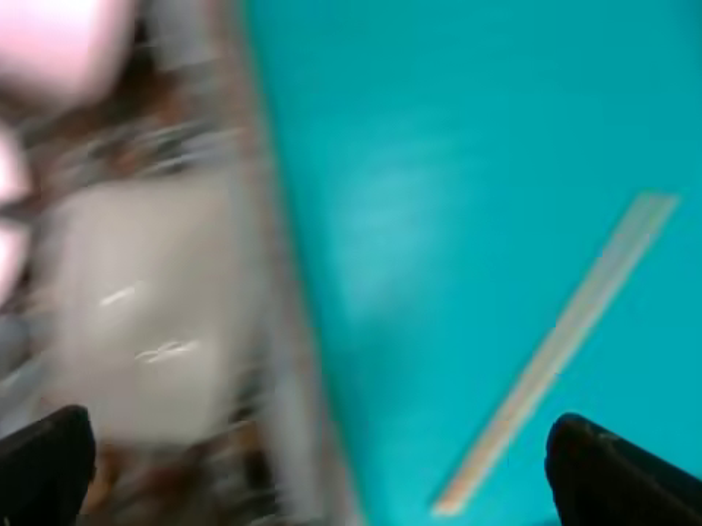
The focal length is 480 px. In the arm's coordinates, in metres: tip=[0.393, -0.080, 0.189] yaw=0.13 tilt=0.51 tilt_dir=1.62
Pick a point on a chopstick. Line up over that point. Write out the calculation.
Chopstick: at (648, 212)
Spot straight below the gripper: (308, 338)
Error right in the picture ≈ 0.214 m
Error up in the picture ≈ 0.079 m
Picture right, in the arm's axes = (cos(yaw), sin(yaw)) = (cos(0.13), sin(0.13)) = (0.992, 0.130)
Picture up, in the arm's axes = (-sin(yaw), cos(yaw)) = (-0.130, 0.992)
Move = error right × picture right + error up × picture up = 0.214 × (0.992, 0.130) + 0.079 × (-0.130, 0.992) = (0.202, 0.106) m
Target = tip + move = (0.393, -0.080) + (0.202, 0.106) = (0.595, 0.026) m
Distance to move = √(0.202² + 0.106²) = 0.228 m
Lined up to begin with (within 0.02 m)? 0.228 ≥ 0.02, so no
